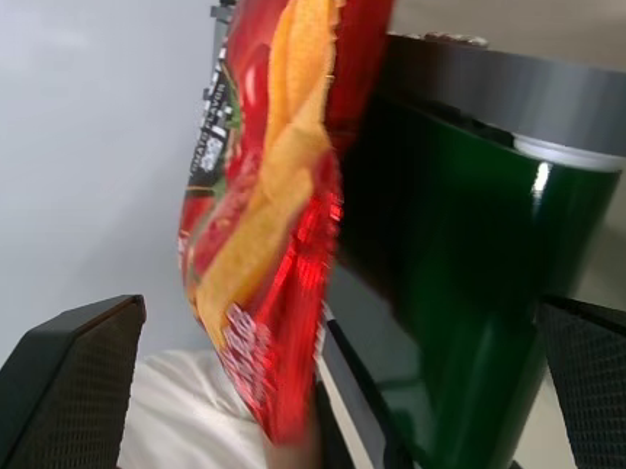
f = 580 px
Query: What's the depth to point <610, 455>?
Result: 0.080 meters.
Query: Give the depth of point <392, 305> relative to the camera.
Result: 0.140 meters.
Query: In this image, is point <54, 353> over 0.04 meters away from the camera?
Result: Yes.
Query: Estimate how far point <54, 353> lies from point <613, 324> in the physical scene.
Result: 0.077 meters.
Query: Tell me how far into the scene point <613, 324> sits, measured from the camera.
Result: 0.082 meters.
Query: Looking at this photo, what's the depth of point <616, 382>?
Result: 0.079 meters.
